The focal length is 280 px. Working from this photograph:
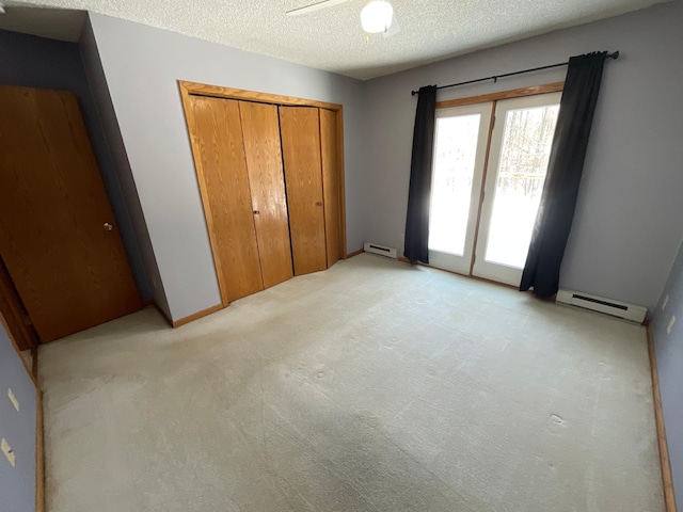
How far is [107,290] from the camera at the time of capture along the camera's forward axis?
2.70 metres

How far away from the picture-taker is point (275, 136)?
302cm

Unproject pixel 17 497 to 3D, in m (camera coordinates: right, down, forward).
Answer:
(-1.29, 0.96, 1.10)

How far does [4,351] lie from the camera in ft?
5.11

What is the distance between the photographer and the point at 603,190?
7.86ft

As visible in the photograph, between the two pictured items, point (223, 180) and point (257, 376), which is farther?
point (223, 180)

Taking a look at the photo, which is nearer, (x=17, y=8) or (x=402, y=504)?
(x=402, y=504)

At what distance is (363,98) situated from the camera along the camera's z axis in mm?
3811

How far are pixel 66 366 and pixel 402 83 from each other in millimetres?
4308

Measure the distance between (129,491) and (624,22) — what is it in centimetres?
434

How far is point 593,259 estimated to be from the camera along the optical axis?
2.54m

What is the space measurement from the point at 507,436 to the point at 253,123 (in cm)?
321

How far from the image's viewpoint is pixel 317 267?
3799 millimetres

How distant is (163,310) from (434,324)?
2.60 metres

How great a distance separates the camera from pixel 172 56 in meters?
2.18

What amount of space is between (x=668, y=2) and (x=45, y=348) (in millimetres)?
5460

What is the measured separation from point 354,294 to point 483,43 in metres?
2.74

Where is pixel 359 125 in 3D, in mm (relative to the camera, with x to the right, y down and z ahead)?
(243, -1806, 3832)

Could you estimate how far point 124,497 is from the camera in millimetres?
1285

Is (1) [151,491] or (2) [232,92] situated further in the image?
(2) [232,92]

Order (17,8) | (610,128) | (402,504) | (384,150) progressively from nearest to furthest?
1. (402,504)
2. (17,8)
3. (610,128)
4. (384,150)

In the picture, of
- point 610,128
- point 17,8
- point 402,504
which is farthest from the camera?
point 610,128

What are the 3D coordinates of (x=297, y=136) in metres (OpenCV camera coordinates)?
(-0.51, -1.39, 3.21)
